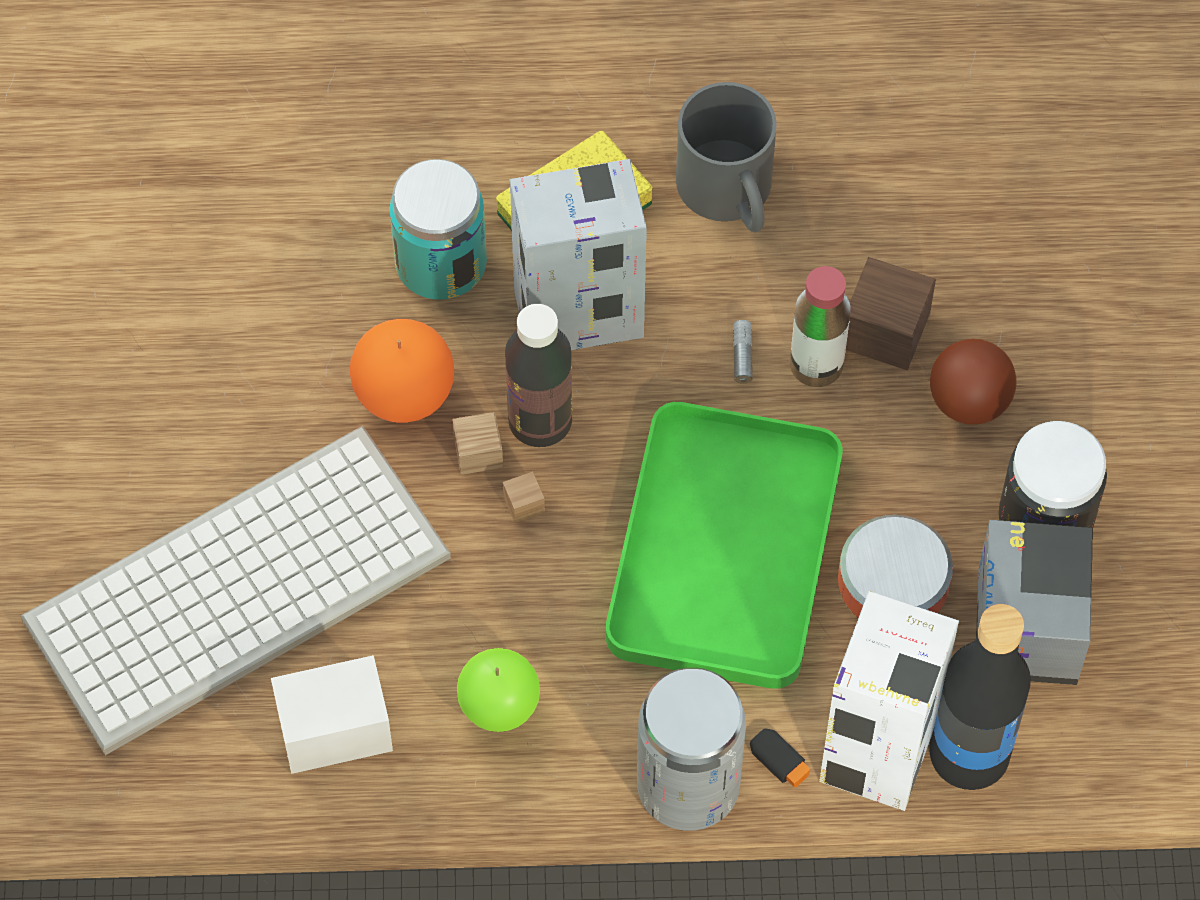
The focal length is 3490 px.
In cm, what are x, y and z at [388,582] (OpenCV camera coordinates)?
(-16.0, 10.0, 264.3)

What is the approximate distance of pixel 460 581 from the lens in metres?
2.659

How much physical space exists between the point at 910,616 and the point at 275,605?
49.8 centimetres

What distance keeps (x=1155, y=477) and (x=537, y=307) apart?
0.505 meters

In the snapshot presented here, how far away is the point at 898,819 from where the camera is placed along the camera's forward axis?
2.570m

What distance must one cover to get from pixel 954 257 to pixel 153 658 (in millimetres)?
714

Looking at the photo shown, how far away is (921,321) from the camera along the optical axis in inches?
107.00

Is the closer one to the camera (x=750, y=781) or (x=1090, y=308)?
(x=750, y=781)

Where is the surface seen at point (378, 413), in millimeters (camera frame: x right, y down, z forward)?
(-171, -28, 2685)

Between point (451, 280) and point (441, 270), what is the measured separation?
0.019 metres

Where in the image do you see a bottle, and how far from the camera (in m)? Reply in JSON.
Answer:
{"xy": [538, 378], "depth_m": 2.614}

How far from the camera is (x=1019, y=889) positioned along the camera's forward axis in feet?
10.895

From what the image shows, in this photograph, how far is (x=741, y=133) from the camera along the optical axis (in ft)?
9.257

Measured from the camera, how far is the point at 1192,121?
2.849m

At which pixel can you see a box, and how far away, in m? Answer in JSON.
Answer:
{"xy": [582, 250], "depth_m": 2.616}

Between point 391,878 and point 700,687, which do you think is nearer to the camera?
point 700,687

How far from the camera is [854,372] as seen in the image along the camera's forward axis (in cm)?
274.2

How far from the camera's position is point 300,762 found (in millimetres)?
2572
